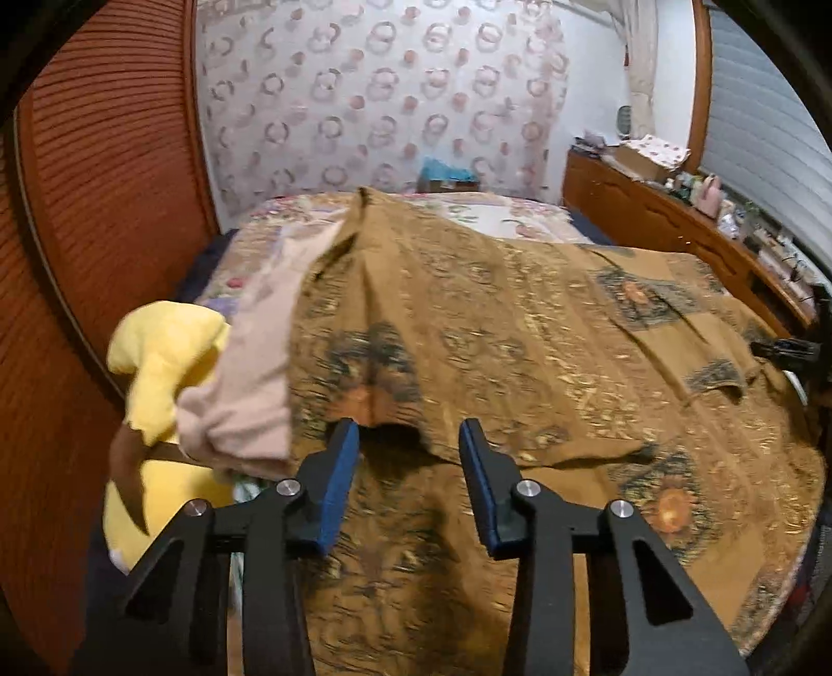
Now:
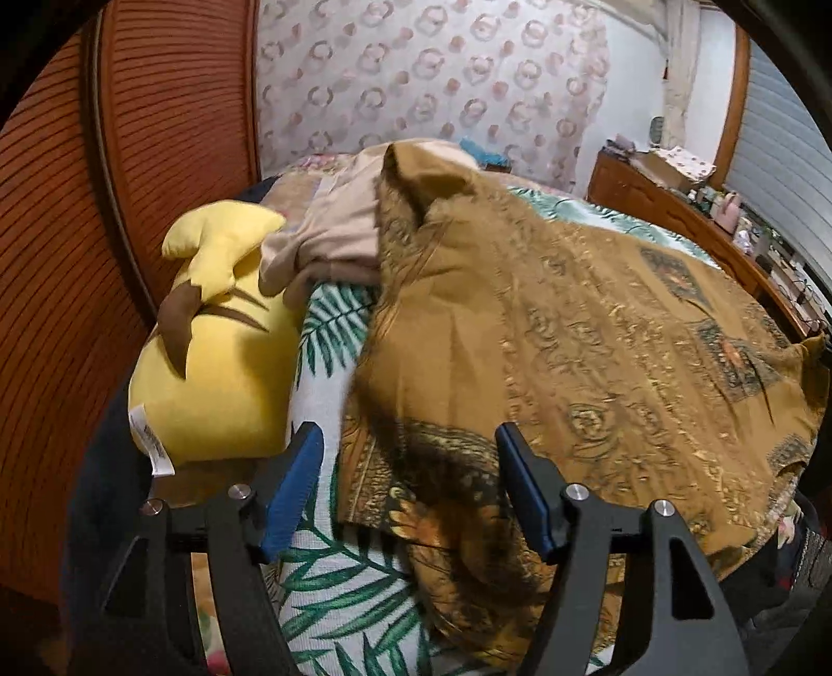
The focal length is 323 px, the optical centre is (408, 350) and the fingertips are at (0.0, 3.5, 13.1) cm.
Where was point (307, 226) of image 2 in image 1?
[217, 392]
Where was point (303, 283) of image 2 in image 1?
[223, 473]
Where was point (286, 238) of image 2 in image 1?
[201, 401]
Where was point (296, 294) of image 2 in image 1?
[220, 478]
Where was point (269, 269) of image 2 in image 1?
[189, 447]
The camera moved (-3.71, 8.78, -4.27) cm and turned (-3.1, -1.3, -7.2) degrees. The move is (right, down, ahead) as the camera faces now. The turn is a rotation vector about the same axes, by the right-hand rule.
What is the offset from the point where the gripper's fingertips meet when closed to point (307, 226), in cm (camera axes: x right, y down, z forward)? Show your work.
In image 1: (217, 392)
Lens distortion: too large to triangulate
Depth by eye ≈ 19.5 cm
Right of the camera ≈ -6.7 cm
Down from the camera ≈ -8.2 cm
Offset = (right, down, depth) − fingertips = (-6.7, -8.2, 19.5) − (0.0, 3.5, 13.1) = (-6.7, -11.7, 6.4) cm
If I closed now, would that point be between the fingertips? no
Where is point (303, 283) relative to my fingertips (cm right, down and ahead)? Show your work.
In image 1: (223, 473)
Lens distortion: too large to triangulate
Depth by eye ≈ 18.9 cm
Right of the camera ≈ -6.4 cm
Down from the camera ≈ -4.1 cm
Offset = (right, down, depth) − fingertips = (-6.4, -4.1, 18.9) − (0.0, 3.5, 13.1) = (-6.4, -7.6, 5.8) cm
If I closed now, would that point be between the fingertips? no
